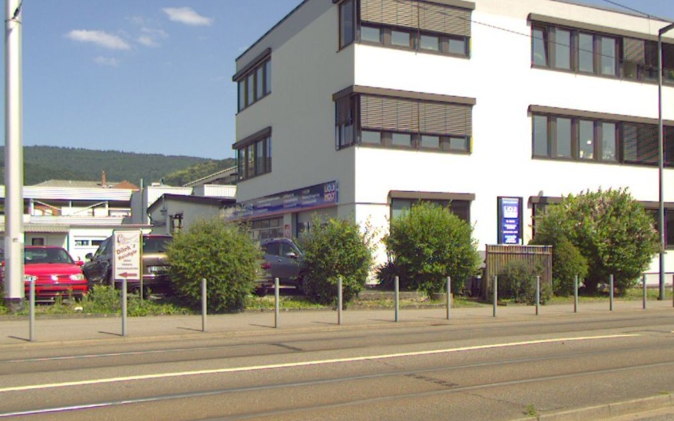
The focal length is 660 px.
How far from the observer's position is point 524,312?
16.3 m

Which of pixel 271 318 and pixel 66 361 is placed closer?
pixel 66 361

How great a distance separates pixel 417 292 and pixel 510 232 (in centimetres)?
837

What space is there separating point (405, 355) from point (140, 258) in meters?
8.66

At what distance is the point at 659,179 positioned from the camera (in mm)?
30328

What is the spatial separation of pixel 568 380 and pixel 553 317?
7.67m

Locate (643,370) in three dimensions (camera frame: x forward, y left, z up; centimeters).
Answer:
(806, -359, -182)

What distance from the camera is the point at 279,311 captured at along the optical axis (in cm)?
1456

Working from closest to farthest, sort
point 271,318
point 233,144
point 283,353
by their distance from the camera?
point 283,353, point 271,318, point 233,144

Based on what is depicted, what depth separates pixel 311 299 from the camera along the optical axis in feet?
54.4

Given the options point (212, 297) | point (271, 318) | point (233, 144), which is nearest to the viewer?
point (271, 318)

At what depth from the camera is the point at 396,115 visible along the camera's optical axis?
24.1 meters

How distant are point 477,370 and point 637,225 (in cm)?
1799

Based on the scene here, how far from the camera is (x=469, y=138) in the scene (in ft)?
84.0

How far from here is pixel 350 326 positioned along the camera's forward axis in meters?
12.3

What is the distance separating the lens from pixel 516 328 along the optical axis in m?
12.3

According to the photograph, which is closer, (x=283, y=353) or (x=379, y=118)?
(x=283, y=353)

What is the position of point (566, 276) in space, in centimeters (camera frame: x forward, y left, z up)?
(2251, -752, -211)

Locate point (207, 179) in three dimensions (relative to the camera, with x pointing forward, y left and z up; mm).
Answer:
(67589, 13369, 3029)

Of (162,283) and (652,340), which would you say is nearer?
(652,340)

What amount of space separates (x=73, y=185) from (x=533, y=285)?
207 ft

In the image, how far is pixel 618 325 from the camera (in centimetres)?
1301

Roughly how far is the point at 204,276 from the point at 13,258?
3887 millimetres
